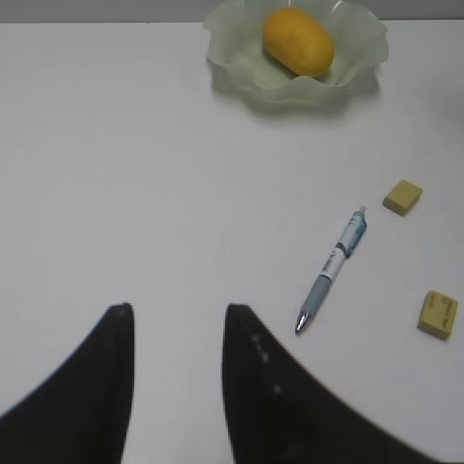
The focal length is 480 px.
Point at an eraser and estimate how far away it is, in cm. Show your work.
Position in the image: (439, 308)
Endpoints: (432, 335), (444, 294)
Apparent span = √((444 - 432)² + (335 - 294)²) = 43 px
Physical span ≈ 3.4 cm
Depth = focal length · physical span / apparent span = 480 · 3.4 / 43 = 38.0 cm
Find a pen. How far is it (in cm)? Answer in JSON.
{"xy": [351, 234], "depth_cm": 42.9}
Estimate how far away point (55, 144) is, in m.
0.528
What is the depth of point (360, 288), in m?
0.403
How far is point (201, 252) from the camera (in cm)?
42.9
